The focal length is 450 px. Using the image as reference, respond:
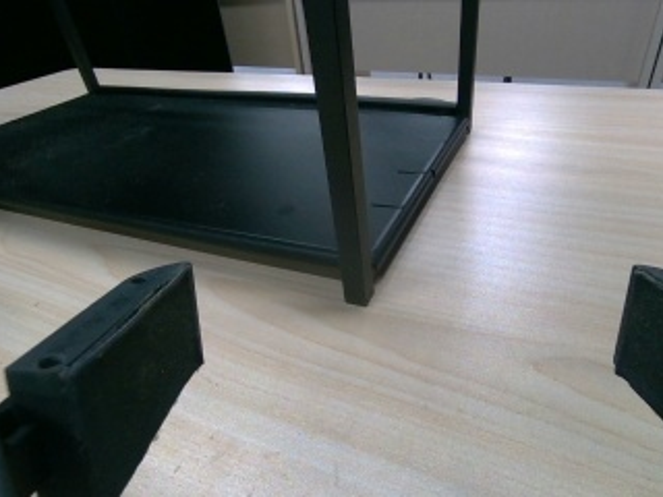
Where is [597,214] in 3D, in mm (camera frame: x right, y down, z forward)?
(140, -18, 226)

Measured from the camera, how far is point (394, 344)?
0.559 ft

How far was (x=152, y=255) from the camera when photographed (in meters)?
0.239

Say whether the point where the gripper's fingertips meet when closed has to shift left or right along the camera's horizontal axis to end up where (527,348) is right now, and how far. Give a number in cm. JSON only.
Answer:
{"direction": "right", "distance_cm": 5.5}

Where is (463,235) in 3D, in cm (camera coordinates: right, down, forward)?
(6.7, -0.7, 22.3)

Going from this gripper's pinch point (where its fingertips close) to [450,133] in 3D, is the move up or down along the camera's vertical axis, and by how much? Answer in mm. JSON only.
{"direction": "up", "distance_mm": 86}

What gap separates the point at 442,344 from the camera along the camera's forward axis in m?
0.167

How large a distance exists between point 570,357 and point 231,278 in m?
0.149

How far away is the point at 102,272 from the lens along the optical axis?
0.234 meters

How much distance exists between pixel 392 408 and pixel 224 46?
1.554m

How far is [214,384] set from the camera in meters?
0.166

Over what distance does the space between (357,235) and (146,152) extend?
22.8 cm

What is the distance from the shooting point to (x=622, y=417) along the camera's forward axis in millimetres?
134

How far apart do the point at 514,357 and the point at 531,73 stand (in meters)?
1.560

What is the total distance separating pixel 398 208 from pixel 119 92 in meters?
0.374

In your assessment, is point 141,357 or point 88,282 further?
point 88,282

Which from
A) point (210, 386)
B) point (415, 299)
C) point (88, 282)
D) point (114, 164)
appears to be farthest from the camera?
point (114, 164)

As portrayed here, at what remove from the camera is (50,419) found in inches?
2.29

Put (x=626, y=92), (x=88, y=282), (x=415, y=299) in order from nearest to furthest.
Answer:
(x=415, y=299) < (x=88, y=282) < (x=626, y=92)

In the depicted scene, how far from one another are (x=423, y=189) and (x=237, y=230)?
10.1cm

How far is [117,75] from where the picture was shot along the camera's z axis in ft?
1.978

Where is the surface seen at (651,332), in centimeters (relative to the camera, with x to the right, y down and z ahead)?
(5.8, 1.5, 7.7)

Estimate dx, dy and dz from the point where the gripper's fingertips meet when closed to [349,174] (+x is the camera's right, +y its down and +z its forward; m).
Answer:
(-0.011, -0.034, 0.043)

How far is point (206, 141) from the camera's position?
33.6cm

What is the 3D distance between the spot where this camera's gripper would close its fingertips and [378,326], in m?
0.072

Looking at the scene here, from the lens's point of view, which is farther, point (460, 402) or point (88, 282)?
point (88, 282)

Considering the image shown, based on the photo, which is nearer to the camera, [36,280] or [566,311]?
[566,311]
